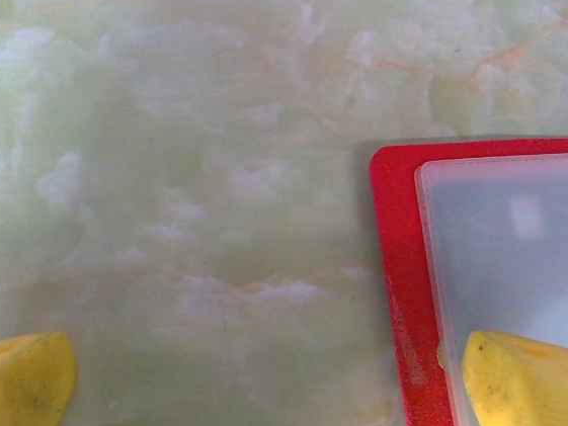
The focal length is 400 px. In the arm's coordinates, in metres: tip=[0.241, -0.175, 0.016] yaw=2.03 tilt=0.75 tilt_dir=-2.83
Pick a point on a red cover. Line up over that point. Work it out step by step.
Red cover: pixel (394, 164)
Where the gripper would land: (262, 324)
Offset right in the image: about 0.036 m
Offset up in the image: about 0.044 m
Image right, in the arm's axes = (cos(yaw), sin(yaw)) = (cos(2.03), sin(2.03)) = (-0.443, 0.896)
Image up, in the arm's axes = (-sin(yaw), cos(yaw)) = (-0.896, -0.443)
Move = offset right * image right + offset up * image up = 0.036 * (-0.443, 0.896) + 0.044 * (-0.896, -0.443) = (-0.055, 0.013) m
New position = tip + move = (0.241, -0.175) + (-0.055, 0.013) = (0.186, -0.162) m
Distance to move = sqrt((-0.055)^2 + 0.013^2) = 0.057 m
Already lined up (within 0.02 m)? 0.057 >= 0.02, so no
